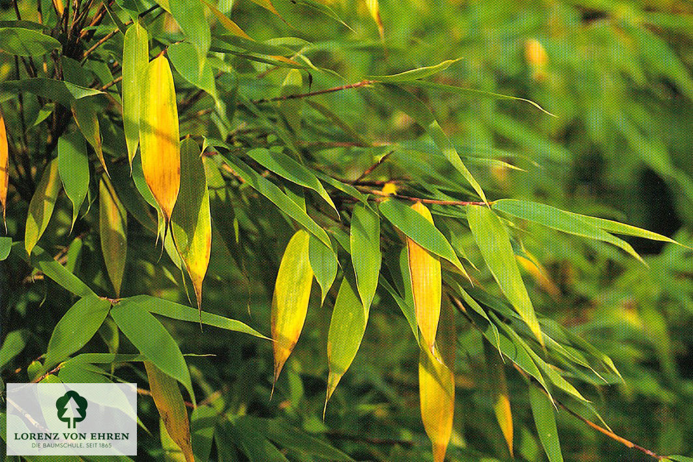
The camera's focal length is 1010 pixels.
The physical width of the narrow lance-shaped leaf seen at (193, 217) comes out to 21 millimetres.
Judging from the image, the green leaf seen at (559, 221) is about 96 millimetres long.
